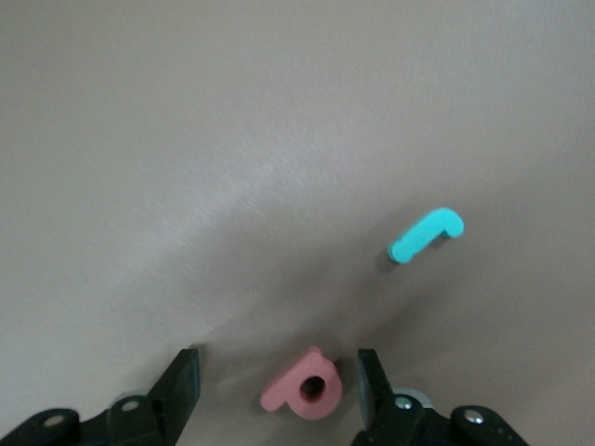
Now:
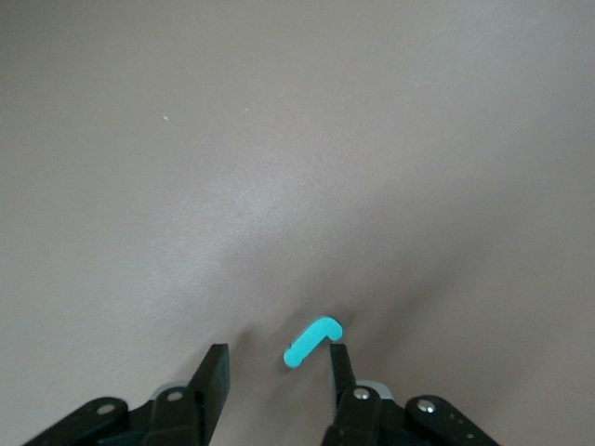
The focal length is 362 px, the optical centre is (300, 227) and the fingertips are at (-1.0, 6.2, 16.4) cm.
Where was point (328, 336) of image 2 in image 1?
[447, 231]
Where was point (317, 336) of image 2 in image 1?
[431, 231]
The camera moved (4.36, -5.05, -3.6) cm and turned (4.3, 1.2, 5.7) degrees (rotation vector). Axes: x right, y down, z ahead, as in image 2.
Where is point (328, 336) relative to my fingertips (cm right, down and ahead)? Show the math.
Match in image 1: (447, 231)
Lens distortion: small
Corrected for the turn = (447, 231) rotated by (-4.3, -1.2, -5.7) degrees = (440, 244)
Parallax in x = 440 − 328 = 112 px
Pixels from centre = 440 − 300 = 140 px
Depth = (focal length × move right − pixels from centre × move ahead) / parallax = (362 × 4.36 − 140 × (-3.6)) / 112 = (1578.32 − (-504)) / 112 = 2082.32 / 112 = 18.6 cm
Right of the camera = (x − centre x) × depth / focal length = (328 − 300) × 18.6 / 362 = 1.4 cm
Down from the camera = (y − centre y) × depth / focal length = (336 − 227) × 18.6 / 362 = 5.6 cm
Offset = (right, down, depth) − fingertips = (1.4, 5.6, 18.6) − (-1.0, 6.2, 16.4) = (2.4, -0.6, 2.2) cm
Between the fingers? no
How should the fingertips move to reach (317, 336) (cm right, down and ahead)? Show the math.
Match in image 1: (431, 231)
Lens distortion: small
Corrected for the turn = (431, 231) rotated by (-4.3, -1.2, -5.7) degrees = (424, 245)
Parallax in x = 424 − 317 = 107 px
Pixels from centre = 424 − 300 = 124 px
Depth = (focal length × move right − pixels from centre × move ahead) / parallax = (362 × 4.36 − 124 × (-3.6)) / 107 = (1578.32 − (-446.4)) / 107 = 2024.72 / 107 = 18.9 cm
Right of the camera = (x − centre x) × depth / focal length = (317 − 300) × 18.9 / 362 = 0.9 cm
Down from the camera = (y − centre y) × depth / focal length = (336 − 227) × 18.9 / 362 = 5.7 cm
Offset = (right, down, depth) − fingertips = (0.9, 5.7, 18.9) − (-1.0, 6.2, 16.4) = (1.9, -0.5, 2.5) cm
Between the fingers? no
